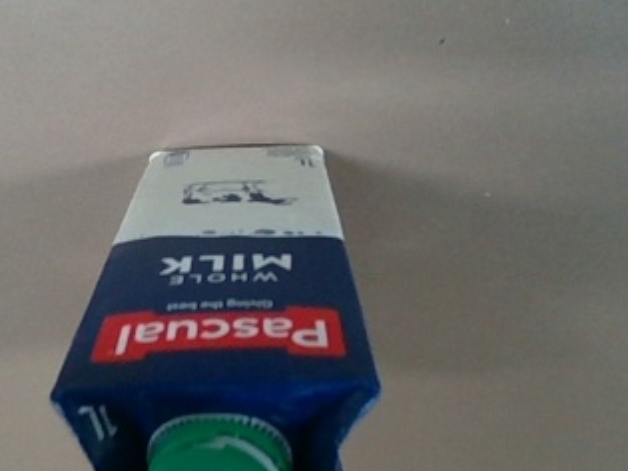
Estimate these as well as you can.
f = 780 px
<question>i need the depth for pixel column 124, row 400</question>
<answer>6.3 inches</answer>
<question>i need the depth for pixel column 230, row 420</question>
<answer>6.4 inches</answer>
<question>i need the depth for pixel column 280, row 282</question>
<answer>8.0 inches</answer>
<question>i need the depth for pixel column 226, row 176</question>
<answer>11.3 inches</answer>
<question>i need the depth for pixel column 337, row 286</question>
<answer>8.0 inches</answer>
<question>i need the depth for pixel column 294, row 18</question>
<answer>12.5 inches</answer>
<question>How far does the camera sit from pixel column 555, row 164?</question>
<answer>13.8 inches</answer>
